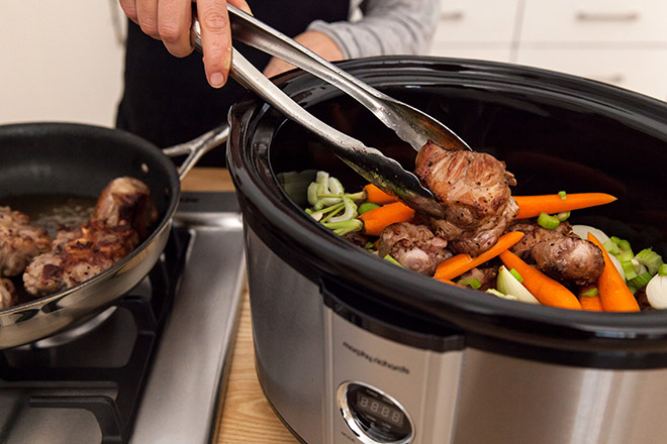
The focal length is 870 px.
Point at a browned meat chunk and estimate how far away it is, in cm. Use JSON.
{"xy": [78, 256], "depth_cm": 72.2}
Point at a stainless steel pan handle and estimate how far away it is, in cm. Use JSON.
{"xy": [197, 147], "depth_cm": 76.2}
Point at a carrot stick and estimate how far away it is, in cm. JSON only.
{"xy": [559, 203], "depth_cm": 66.8}
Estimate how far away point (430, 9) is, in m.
1.008
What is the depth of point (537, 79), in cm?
67.0
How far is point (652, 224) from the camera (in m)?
0.647
